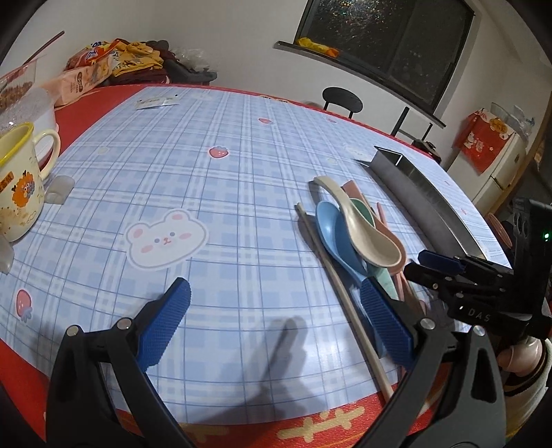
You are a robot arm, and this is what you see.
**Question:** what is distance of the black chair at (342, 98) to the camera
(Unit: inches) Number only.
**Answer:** 41

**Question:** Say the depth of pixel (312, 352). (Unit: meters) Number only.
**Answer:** 0.12

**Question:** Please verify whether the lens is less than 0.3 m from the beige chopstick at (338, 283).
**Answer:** Yes

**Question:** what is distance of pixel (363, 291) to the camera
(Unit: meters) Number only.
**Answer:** 0.11

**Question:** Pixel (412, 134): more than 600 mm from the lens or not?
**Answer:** Yes

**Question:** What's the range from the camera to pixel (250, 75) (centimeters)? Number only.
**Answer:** 103

